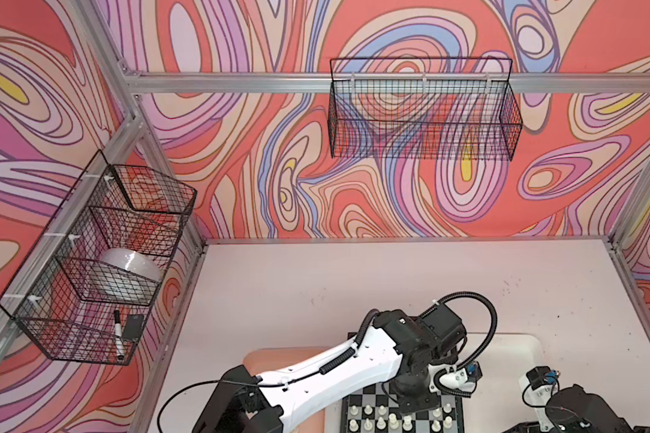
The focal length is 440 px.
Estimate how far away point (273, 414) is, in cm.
45.2
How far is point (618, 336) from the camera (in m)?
1.050
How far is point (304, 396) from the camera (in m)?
0.481
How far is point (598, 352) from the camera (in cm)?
101.6
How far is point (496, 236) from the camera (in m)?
1.286
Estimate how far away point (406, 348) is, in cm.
56.2
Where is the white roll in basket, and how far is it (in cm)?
(125, 274), 71.1 cm
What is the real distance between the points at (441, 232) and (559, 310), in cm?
38.7
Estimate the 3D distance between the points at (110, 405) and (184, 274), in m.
0.424
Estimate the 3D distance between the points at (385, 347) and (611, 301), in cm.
80.6
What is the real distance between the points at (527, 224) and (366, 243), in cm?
46.5
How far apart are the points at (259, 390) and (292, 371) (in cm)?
4.1
